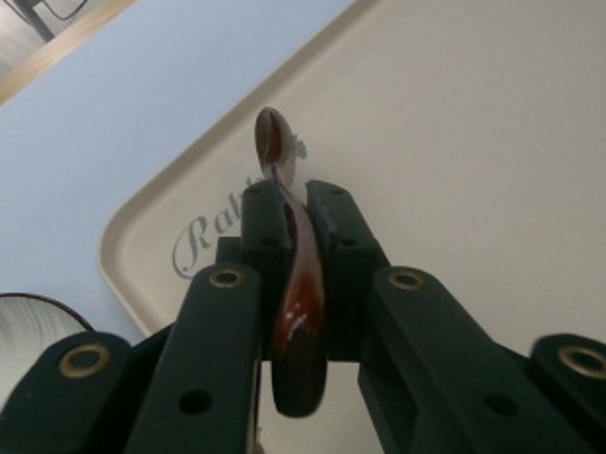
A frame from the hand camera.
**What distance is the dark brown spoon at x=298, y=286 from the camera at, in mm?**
84 millimetres

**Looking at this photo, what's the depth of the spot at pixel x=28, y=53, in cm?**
179.1 centimetres

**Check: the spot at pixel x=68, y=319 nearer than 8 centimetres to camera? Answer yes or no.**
no

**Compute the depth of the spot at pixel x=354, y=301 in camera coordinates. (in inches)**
3.5 inches

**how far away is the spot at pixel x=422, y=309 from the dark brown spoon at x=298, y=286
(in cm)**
2.4 centimetres

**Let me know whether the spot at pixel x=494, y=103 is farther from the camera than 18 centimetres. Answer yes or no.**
yes

